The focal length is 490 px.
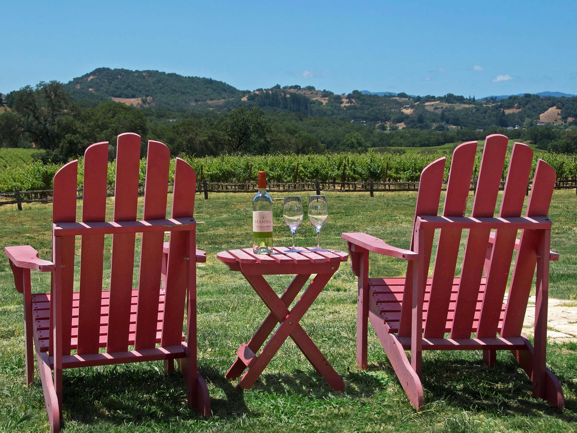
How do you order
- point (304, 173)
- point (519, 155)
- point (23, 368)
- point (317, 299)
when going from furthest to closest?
point (304, 173)
point (317, 299)
point (23, 368)
point (519, 155)

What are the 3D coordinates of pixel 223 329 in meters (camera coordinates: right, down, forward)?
(-0.51, 0.87, 3.80)

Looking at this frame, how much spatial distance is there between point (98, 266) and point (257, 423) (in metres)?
1.05

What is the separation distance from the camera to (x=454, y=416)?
90.8 inches

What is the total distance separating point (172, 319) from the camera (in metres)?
2.55

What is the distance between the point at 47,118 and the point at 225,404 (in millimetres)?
65030

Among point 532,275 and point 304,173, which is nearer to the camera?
point 532,275

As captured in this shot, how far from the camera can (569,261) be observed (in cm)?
685

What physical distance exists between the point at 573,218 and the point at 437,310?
12139mm

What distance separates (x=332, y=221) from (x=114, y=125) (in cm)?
5483

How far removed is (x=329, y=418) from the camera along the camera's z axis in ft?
7.66

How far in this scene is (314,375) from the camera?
2.89 m

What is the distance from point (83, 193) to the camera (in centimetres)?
231

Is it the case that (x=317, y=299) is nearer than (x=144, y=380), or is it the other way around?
(x=144, y=380)

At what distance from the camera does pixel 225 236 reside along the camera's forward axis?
10.8 m

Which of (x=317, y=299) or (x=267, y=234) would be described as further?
(x=317, y=299)

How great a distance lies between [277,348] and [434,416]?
0.83 metres

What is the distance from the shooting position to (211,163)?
88.1 ft

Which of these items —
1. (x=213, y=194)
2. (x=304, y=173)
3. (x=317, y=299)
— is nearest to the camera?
(x=317, y=299)

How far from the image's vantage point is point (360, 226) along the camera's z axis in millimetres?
11914

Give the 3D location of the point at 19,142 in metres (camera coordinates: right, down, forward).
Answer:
(-33.13, -9.07, 60.41)

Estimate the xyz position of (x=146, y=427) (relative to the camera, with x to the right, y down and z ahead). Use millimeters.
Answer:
(-639, 951, 2219)

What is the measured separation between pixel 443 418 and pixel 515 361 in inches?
41.6
